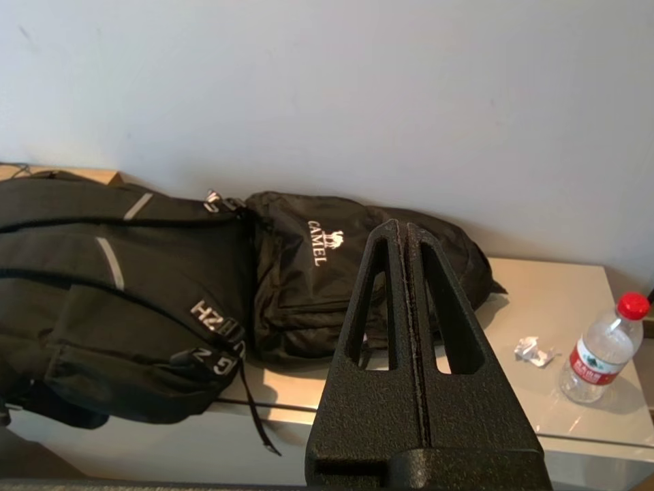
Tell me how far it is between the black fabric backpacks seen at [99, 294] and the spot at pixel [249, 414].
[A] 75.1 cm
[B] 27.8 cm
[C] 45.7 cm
[B] 27.8 cm

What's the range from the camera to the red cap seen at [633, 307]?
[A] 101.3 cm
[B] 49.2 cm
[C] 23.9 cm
[B] 49.2 cm

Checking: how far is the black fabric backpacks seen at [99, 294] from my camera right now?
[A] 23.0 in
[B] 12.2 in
[A] 23.0 in

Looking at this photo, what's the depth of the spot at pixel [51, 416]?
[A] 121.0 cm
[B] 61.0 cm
[B] 61.0 cm

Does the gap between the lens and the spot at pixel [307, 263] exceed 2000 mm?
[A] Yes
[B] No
[B] No

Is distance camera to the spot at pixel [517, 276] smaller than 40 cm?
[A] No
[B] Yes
[A] No

